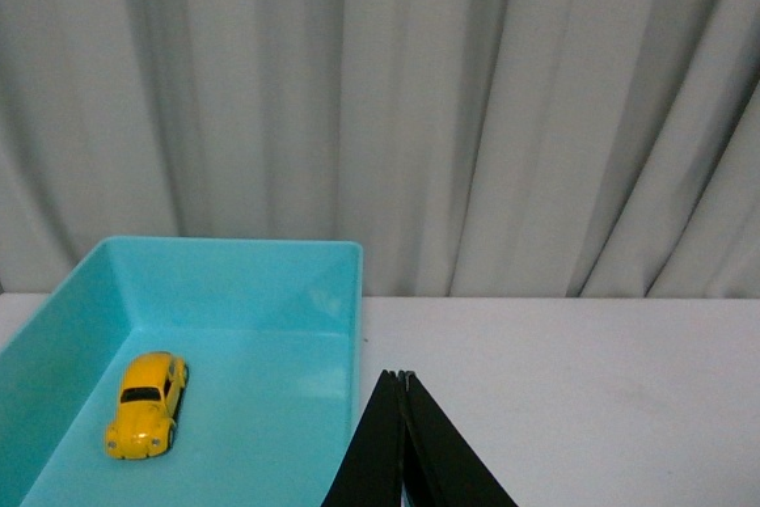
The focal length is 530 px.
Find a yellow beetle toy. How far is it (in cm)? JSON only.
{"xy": [147, 404], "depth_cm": 39.2}
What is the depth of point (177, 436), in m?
0.410
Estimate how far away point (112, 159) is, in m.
0.476
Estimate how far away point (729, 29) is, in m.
0.411
